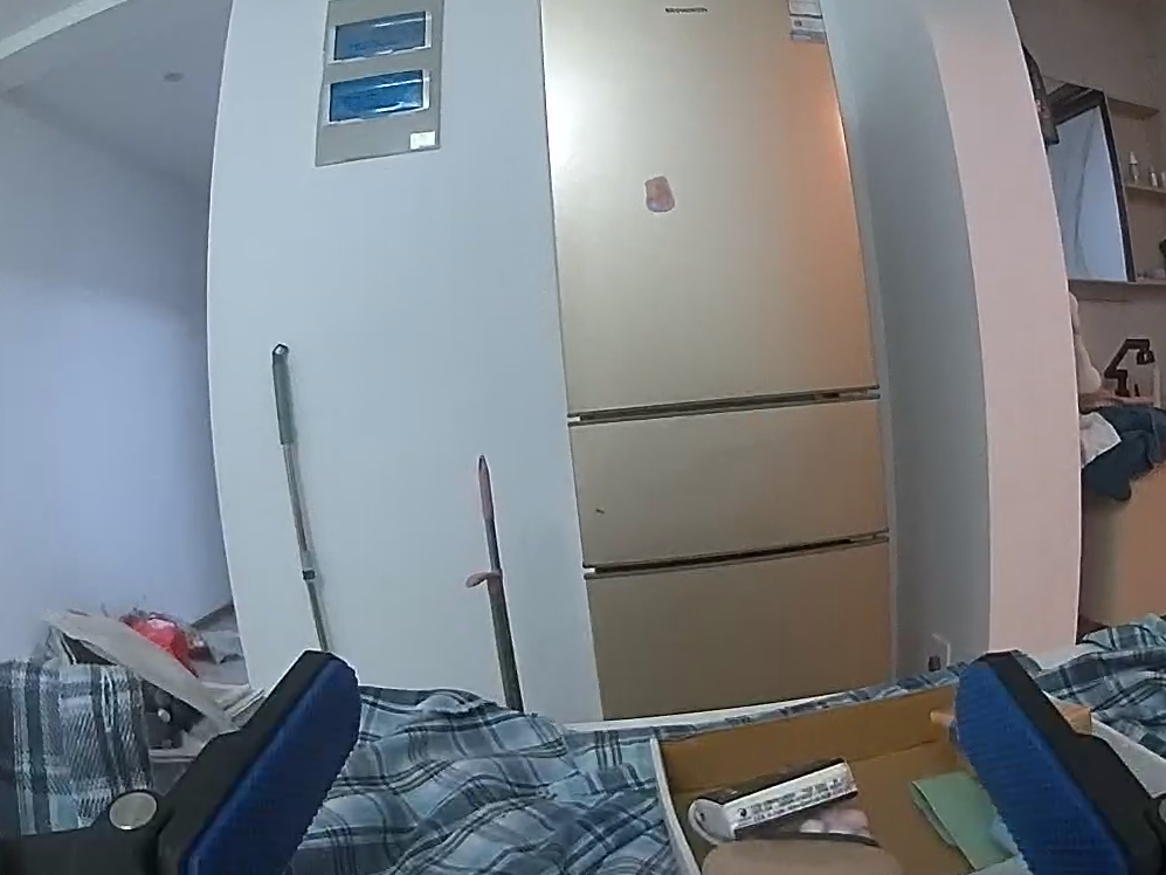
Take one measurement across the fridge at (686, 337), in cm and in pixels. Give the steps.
True size ≈ 51.7 cm
Opposite edges: (562, 347), (870, 324)
Apparent size = √((870 - 562)² + (347 - 324)²) = 309 px
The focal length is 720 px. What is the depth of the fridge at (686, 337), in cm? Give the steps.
Distance from the camera = focal length · true size / apparent size = 720 · 51.7 / 309 = 120.5 cm
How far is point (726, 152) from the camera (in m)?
1.141
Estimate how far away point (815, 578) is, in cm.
117.6
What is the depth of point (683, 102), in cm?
113.0
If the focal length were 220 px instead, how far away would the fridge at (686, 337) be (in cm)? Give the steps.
Distance from the camera = focal length · true size / apparent size = 220 · 51.7 / 309 = 36.8 cm
